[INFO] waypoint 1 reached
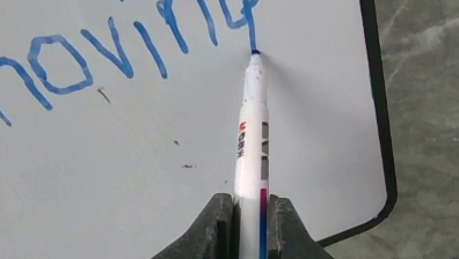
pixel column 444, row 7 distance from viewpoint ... 324 mm
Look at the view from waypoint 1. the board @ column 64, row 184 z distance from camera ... 209 mm
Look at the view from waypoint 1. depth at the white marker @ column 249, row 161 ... 146 mm
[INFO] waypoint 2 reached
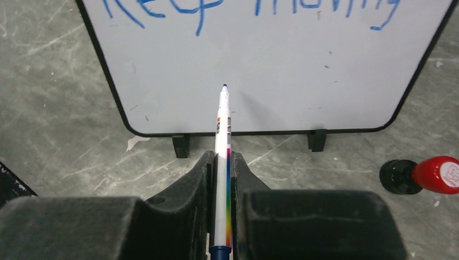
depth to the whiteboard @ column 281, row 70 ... 216 mm
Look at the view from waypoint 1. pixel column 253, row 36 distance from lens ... 187 mm
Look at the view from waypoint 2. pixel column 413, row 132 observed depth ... 297 mm
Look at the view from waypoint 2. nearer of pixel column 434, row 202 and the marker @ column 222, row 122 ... the marker @ column 222, row 122
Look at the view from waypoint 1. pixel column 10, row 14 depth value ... 170 mm
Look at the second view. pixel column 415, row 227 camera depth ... 271 mm
